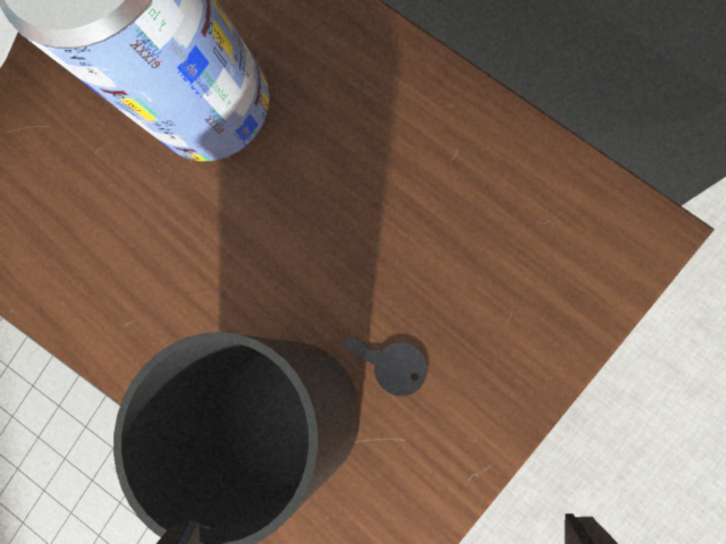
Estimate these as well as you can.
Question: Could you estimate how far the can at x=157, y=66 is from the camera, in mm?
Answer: It's 217 millimetres away.

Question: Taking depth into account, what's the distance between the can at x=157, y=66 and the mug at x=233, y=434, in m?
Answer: Best guess: 0.172 metres.

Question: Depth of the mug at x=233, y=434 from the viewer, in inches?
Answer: Estimated at 11.1 inches.

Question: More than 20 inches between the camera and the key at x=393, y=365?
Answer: nope

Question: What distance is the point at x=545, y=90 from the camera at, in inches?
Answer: That's 18.4 inches.

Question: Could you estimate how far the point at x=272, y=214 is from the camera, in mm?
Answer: 300 millimetres.

